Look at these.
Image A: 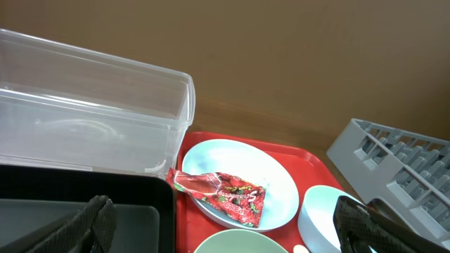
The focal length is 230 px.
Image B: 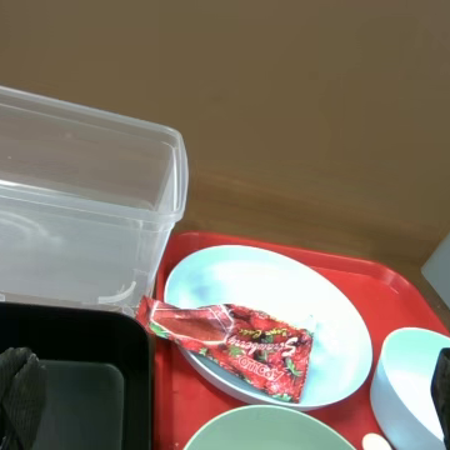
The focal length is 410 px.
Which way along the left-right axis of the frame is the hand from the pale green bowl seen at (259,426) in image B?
Left

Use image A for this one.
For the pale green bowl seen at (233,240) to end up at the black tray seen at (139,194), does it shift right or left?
Left

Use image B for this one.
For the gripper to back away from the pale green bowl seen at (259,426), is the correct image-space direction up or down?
Up

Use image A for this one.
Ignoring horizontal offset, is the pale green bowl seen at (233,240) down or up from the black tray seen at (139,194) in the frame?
Down

